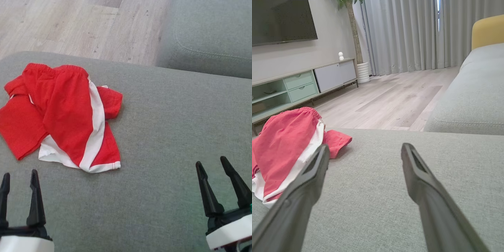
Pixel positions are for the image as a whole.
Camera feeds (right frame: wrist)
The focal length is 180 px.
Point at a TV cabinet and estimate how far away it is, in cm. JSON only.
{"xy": [289, 93], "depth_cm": 208.2}
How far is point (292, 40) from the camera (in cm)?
230.4
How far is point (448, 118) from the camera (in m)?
0.554
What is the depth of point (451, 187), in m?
0.241
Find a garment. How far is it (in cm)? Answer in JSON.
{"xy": [286, 149], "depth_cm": 34.0}
